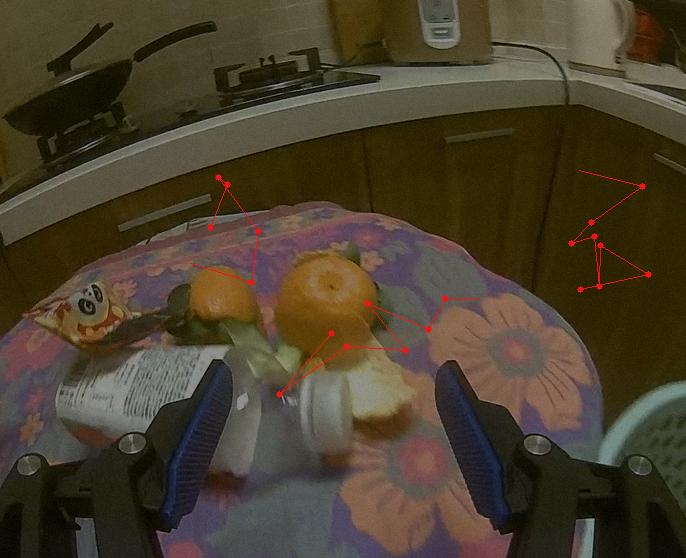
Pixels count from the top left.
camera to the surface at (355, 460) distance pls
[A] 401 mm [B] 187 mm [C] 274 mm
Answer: [B]
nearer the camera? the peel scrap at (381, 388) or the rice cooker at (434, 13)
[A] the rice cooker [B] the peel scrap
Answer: [B]
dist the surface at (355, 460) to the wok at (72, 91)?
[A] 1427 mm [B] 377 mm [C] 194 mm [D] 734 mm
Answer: [D]
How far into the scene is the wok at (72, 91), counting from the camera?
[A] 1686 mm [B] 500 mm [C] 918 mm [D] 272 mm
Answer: [B]
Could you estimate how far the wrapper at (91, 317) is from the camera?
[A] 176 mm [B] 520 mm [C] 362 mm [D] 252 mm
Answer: [A]
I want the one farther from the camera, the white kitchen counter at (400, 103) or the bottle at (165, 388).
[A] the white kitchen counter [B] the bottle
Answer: [A]
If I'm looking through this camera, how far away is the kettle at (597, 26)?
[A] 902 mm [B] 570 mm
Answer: [B]
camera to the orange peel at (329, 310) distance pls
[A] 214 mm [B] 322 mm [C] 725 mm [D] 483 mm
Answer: [A]
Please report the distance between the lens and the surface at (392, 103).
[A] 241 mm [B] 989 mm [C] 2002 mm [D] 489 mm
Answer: [D]
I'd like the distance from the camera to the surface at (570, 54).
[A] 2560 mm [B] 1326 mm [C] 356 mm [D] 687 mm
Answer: [D]
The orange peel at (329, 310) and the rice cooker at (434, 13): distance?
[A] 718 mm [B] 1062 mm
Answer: [A]
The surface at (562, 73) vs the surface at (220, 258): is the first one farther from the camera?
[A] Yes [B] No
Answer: [A]
